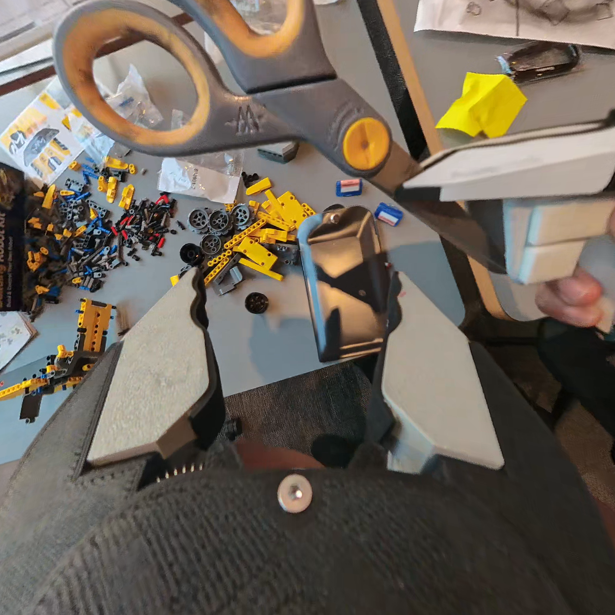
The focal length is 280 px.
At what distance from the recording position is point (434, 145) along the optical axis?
0.337 metres

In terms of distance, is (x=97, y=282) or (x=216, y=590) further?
(x=97, y=282)

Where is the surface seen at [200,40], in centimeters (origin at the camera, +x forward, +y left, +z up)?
(42.5, 17.0, 42.5)

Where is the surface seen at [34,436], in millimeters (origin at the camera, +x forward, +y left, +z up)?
(433, 423, -197)

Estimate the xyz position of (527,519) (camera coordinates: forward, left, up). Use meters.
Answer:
(0.053, -0.039, -0.037)

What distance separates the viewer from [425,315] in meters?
0.099

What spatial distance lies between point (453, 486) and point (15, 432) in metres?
0.632

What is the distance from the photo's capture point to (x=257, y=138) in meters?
0.101

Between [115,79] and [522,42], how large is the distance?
57.1 cm

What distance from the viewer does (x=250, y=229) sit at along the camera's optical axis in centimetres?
40.5

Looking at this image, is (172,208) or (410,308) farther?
(172,208)

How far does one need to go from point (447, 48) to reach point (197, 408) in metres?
0.455

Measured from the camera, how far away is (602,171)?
94mm

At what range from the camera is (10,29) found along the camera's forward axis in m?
0.354

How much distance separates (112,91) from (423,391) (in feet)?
2.039

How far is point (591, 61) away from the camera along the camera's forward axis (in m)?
0.315

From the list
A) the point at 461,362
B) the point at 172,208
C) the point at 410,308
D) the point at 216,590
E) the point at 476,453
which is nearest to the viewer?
the point at 216,590

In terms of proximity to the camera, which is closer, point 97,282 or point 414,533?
point 414,533

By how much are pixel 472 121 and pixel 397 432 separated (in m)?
0.371

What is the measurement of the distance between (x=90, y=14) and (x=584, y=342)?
0.829 meters

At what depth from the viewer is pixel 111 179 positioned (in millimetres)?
423

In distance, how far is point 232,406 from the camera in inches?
43.60

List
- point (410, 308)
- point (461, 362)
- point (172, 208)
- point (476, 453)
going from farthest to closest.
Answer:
point (172, 208) > point (410, 308) > point (461, 362) > point (476, 453)
